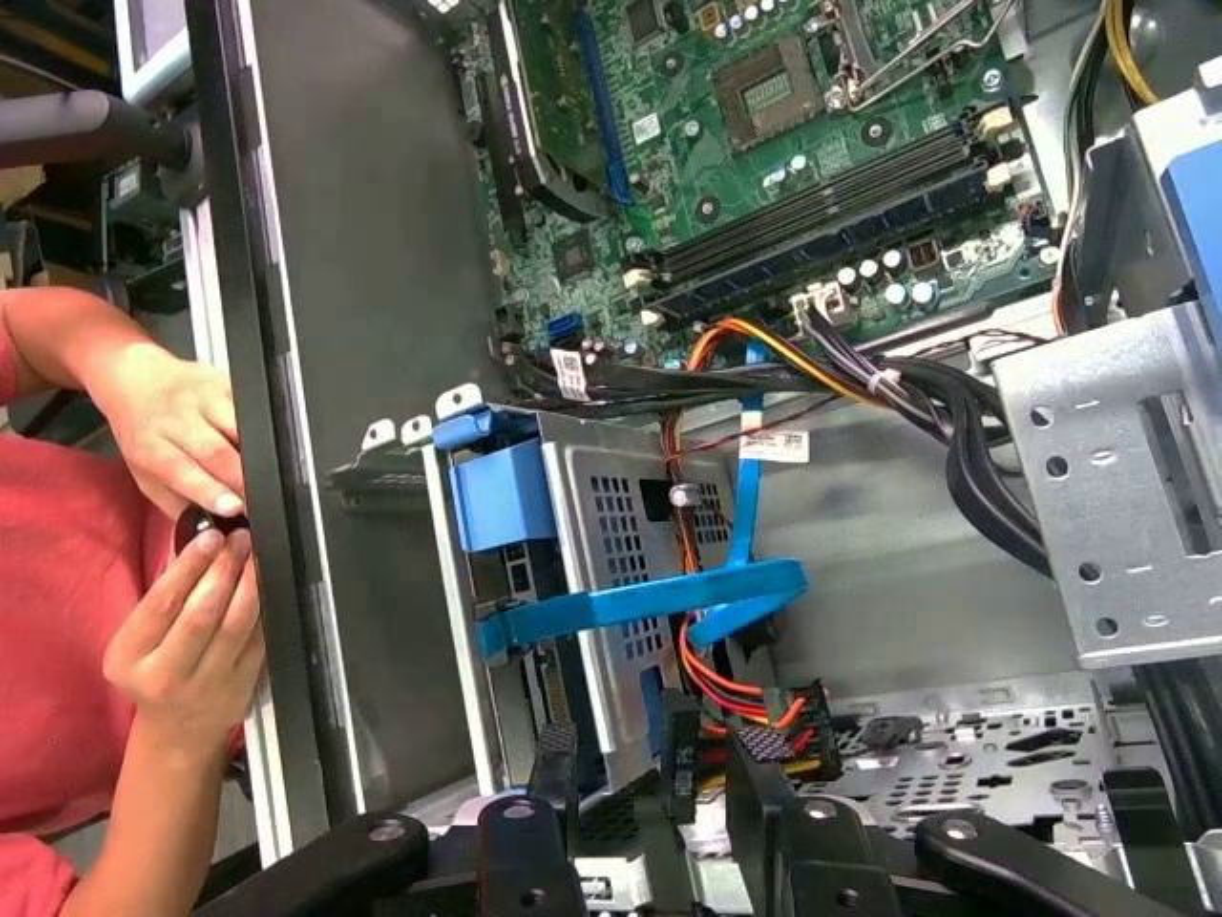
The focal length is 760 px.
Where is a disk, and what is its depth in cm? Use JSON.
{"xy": [501, 509], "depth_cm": 21.5}
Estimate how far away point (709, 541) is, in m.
0.290
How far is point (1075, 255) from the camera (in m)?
0.212
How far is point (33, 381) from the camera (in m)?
0.672
